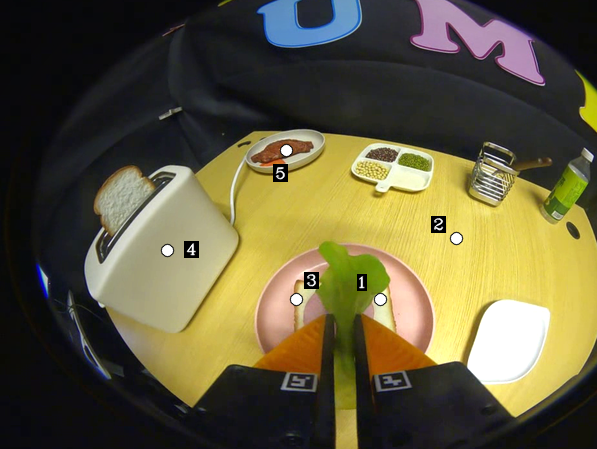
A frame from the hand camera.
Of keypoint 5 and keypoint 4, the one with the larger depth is keypoint 5.
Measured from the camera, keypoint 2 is 0.26 metres away.
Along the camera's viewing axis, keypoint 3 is 0.23 metres out.
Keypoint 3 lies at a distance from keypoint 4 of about 0.17 metres.
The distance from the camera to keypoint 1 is 0.21 metres.
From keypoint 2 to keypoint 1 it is 0.18 metres.
